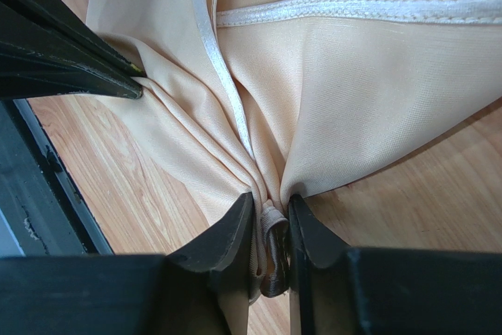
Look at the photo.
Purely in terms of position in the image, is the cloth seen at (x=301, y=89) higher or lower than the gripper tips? higher
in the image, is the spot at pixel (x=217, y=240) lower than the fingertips yes
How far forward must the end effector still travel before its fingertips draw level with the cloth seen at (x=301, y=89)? 3.3 cm
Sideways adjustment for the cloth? 1.5 cm to the right
